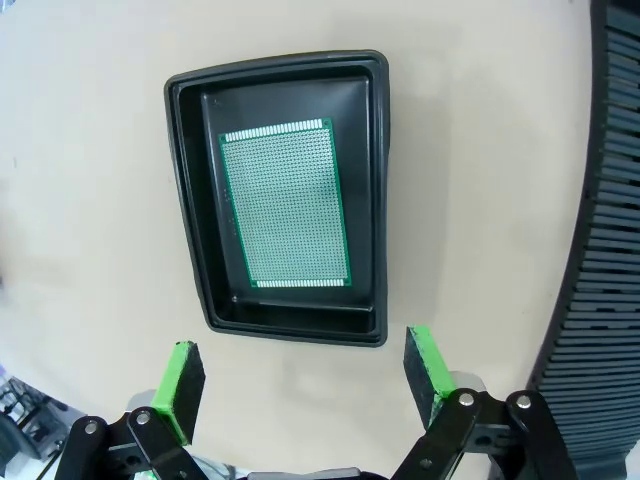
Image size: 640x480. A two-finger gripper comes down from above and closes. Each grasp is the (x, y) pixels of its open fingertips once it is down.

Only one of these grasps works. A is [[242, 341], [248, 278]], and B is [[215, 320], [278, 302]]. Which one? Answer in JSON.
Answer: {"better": "A", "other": "slips"}

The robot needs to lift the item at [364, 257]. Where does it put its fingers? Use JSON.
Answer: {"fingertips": [[313, 205], [404, 207]]}

